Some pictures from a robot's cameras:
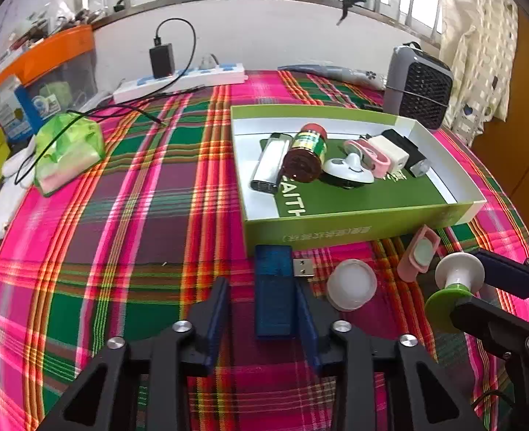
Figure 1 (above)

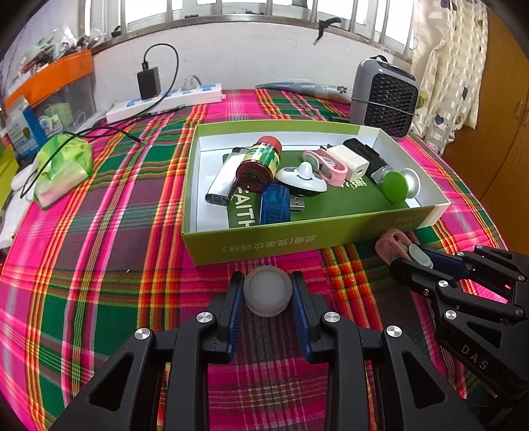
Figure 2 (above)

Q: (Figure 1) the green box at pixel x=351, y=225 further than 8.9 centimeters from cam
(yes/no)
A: yes
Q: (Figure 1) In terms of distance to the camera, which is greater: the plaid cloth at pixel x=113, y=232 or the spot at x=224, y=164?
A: the spot at x=224, y=164
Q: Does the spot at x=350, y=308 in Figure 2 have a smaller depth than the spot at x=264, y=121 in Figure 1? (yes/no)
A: yes
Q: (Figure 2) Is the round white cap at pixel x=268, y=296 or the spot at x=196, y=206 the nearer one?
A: the round white cap at pixel x=268, y=296
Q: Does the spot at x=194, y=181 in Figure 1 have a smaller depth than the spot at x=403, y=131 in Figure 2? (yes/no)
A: yes
